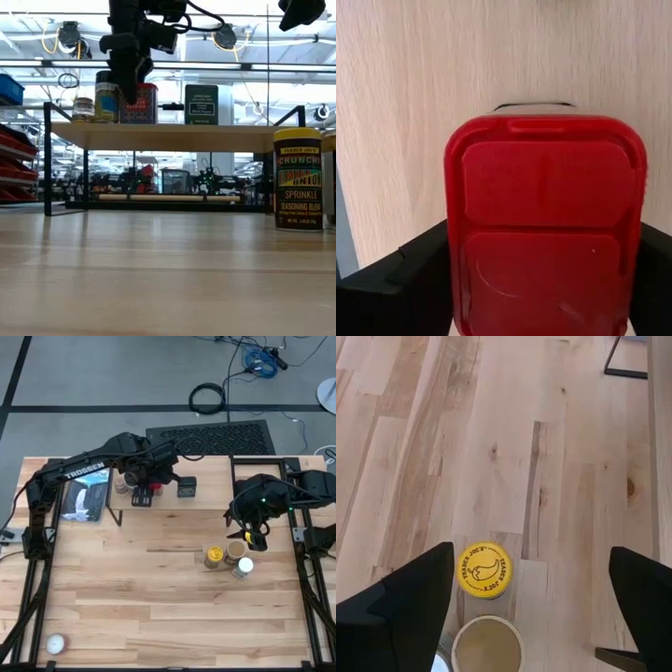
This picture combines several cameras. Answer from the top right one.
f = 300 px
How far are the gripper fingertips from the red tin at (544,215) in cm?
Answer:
3.8 cm.
